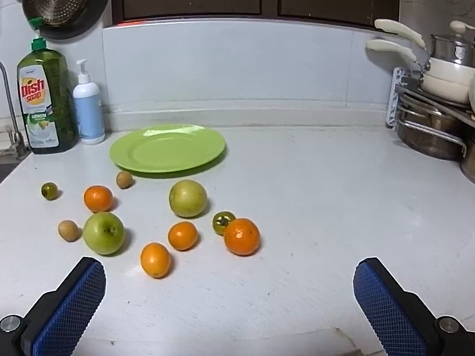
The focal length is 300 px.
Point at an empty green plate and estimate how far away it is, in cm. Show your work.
Location: (167, 147)
Edges: (110, 158), (224, 141)
Apparent size = sqrt((224 - 110)^2 + (158 - 141)^2) = 115 px
Physical size: about 21.9 cm
Distance = focal length * physical size / apparent size = 300 * 21.9 / 115 = 57.1 cm
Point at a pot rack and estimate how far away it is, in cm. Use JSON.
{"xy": [458, 112], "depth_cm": 47.9}
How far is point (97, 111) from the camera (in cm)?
59.9
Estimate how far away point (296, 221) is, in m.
0.394
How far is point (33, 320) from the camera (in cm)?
6.6
